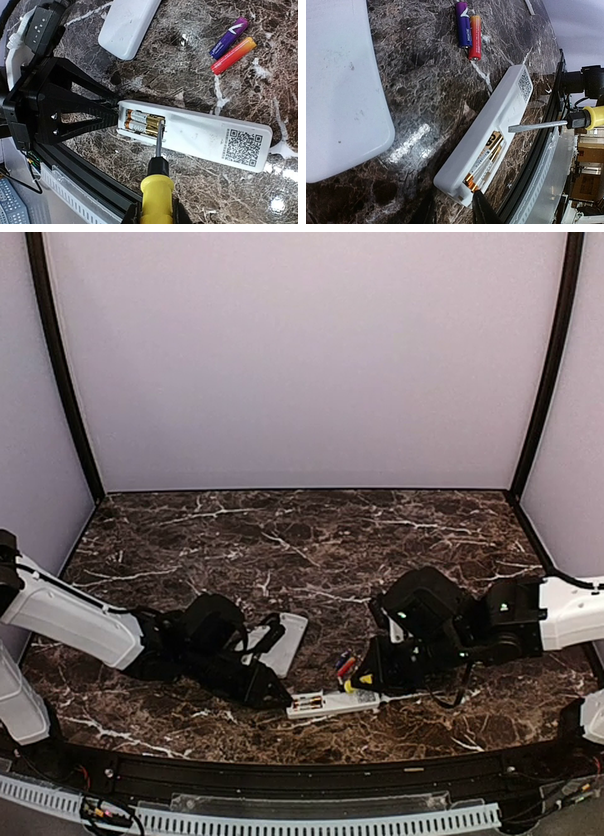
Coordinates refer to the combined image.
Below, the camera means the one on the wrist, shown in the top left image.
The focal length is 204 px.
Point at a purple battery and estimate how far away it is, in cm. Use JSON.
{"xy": [228, 37], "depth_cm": 15.0}
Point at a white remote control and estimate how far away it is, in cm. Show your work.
Pixel: (209, 135)
Endpoints: (188, 154), (196, 112)
Apparent size = sqrt((196 - 188)^2 + (154 - 112)^2) = 43 px
True size ≈ 3.6 cm
Depth = focal length * true size / apparent size = 204 * 3.6 / 43 = 17.1 cm
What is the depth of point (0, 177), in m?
0.57
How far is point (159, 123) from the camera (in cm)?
17.2
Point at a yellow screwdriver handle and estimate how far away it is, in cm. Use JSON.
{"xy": [155, 204], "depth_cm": 9.0}
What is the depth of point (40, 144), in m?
0.37
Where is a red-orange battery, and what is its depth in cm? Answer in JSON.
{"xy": [233, 54], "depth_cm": 15.0}
